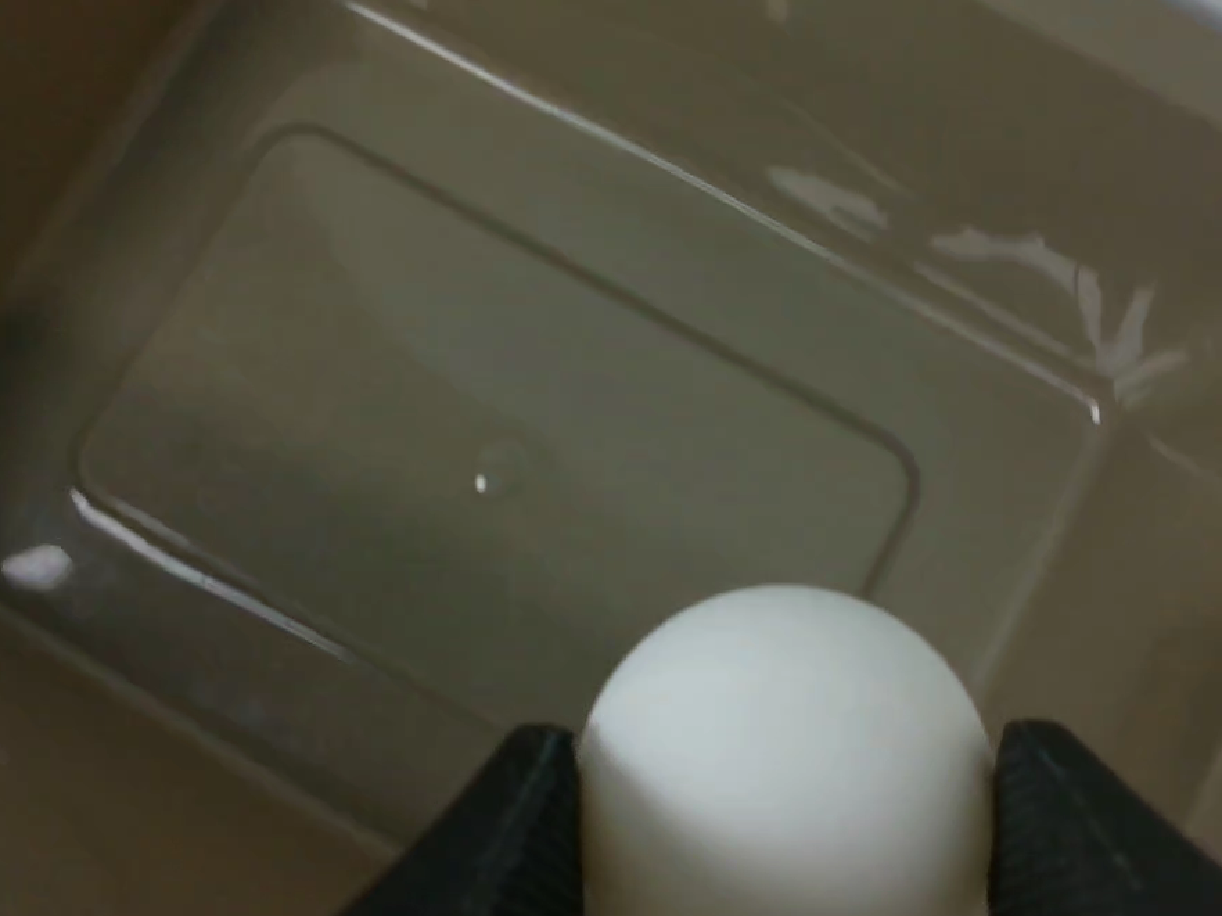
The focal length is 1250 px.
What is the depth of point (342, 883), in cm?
24.7
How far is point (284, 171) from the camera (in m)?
0.297
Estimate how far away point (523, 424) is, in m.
0.287
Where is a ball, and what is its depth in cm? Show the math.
Pixel: (786, 753)
Edge pixels: (582, 777), (989, 777)
Size in the image = 989 - 582 = 407 px
True size: about 3.7 cm
Depth = focal length * true size / size in the image = 1250 * 3.7 / 407 = 11.4 cm
